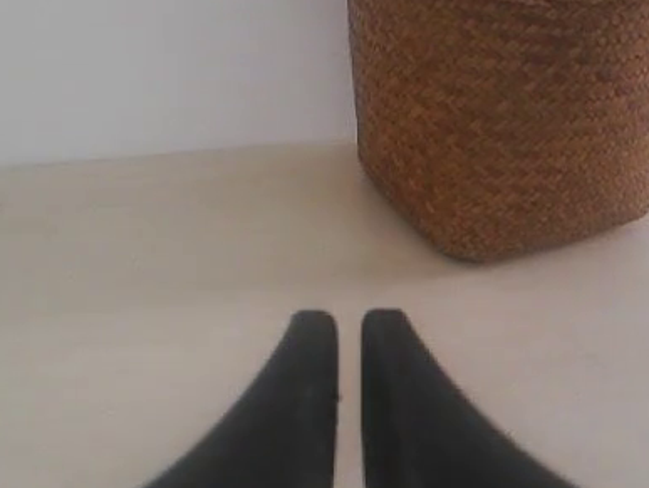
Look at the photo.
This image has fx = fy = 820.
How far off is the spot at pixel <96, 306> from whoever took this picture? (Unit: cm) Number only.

48.6

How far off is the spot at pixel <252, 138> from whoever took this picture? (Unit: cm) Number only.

65.0

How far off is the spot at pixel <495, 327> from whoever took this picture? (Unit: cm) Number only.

46.4

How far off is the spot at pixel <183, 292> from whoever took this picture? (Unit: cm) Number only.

49.6

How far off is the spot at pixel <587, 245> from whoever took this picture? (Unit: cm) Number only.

53.1

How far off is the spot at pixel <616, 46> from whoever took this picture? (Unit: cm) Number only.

43.6

